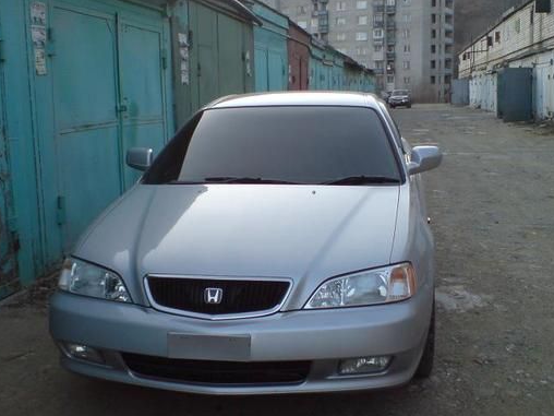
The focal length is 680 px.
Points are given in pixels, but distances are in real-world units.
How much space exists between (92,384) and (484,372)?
88.5 inches

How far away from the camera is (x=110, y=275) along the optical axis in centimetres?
327

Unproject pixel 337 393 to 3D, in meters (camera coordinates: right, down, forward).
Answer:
(0.27, 0.83, 3.05)

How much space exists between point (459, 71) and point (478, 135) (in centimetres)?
5274

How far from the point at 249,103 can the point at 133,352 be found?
2.40 m

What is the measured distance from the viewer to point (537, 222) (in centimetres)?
830

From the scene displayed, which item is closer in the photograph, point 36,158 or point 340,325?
point 340,325

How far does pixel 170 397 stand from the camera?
3664 mm

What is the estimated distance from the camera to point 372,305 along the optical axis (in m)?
3.09

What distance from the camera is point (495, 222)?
328 inches

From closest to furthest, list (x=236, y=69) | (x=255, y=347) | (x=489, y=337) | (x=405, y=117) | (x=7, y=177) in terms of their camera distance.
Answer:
1. (x=255, y=347)
2. (x=489, y=337)
3. (x=7, y=177)
4. (x=236, y=69)
5. (x=405, y=117)

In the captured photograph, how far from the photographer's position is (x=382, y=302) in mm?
3107

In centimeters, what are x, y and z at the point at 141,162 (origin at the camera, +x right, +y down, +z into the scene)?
(-96, -32, 480)

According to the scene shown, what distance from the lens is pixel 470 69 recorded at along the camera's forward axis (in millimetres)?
61679

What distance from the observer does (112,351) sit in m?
3.14

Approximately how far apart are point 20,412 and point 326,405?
161 centimetres

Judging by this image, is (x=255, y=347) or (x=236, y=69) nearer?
(x=255, y=347)

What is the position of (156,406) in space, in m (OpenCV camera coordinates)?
(-0.63, 1.04, 3.57)

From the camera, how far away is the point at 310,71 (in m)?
25.4

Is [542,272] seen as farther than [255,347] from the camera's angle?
Yes

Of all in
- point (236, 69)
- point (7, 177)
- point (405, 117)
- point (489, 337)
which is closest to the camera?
point (489, 337)

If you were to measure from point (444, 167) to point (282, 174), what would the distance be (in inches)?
417

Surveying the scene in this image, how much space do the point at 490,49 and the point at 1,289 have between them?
159 ft
